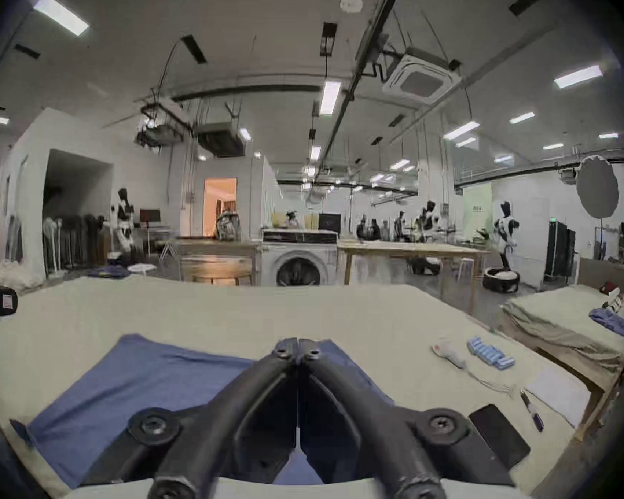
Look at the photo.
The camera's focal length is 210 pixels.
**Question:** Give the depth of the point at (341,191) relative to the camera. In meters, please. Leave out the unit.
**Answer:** 8.36

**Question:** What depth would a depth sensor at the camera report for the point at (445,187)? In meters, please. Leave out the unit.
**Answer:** 5.80

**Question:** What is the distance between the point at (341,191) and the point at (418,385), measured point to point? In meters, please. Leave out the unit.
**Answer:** 8.49

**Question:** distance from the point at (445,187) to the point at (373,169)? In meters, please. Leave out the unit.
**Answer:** 3.41

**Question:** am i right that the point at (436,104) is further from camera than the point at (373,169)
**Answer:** nope

